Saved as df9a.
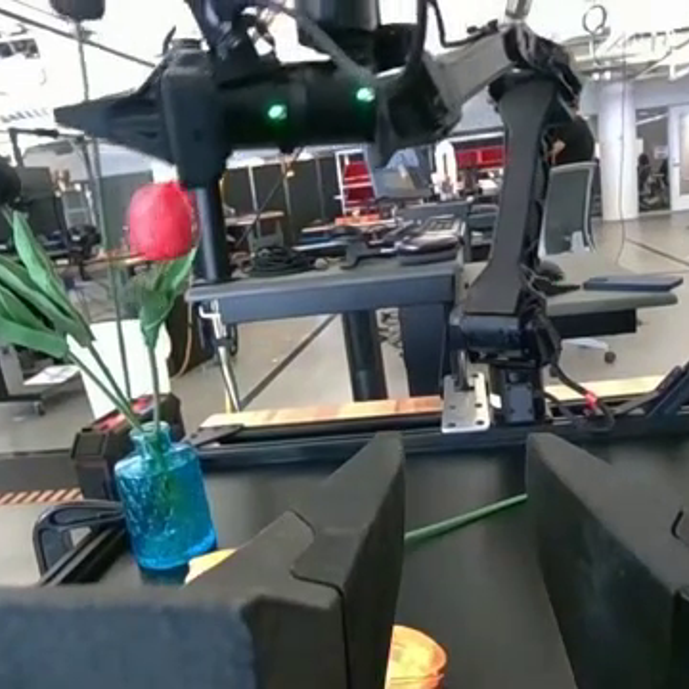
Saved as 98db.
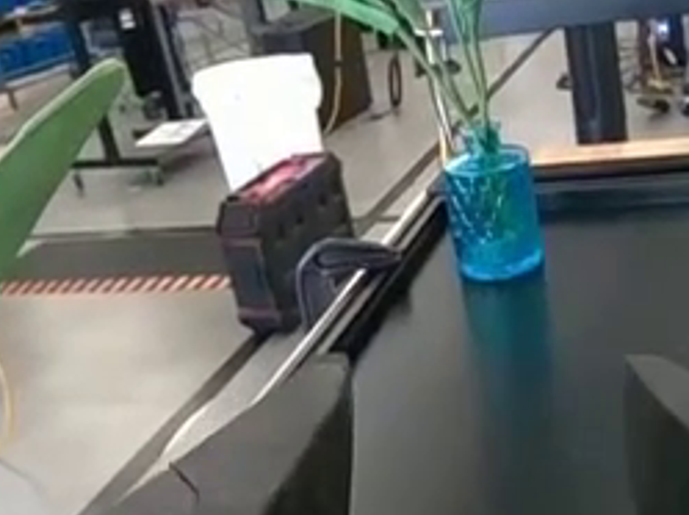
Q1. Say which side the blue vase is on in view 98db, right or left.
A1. right

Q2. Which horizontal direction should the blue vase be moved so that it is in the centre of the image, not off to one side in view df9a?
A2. right

